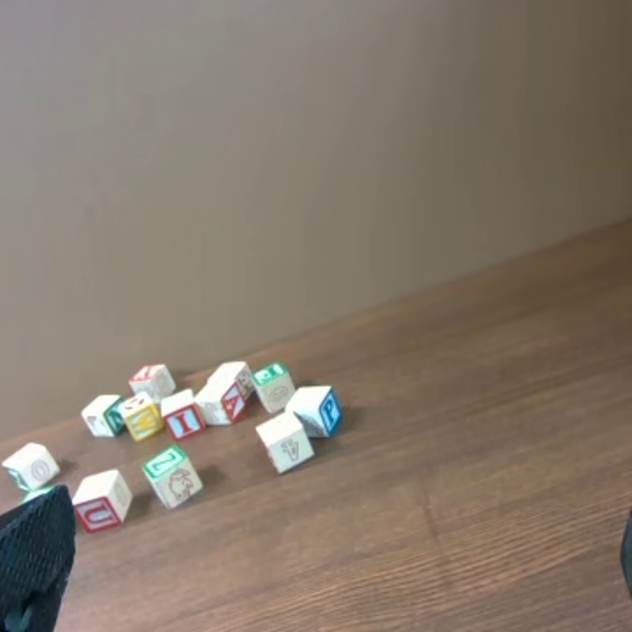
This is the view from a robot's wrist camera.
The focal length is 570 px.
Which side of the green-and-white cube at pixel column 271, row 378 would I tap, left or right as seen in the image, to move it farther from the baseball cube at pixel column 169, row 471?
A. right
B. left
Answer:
B. left
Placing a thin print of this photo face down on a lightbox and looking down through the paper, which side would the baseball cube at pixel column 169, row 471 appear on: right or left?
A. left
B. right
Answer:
B. right
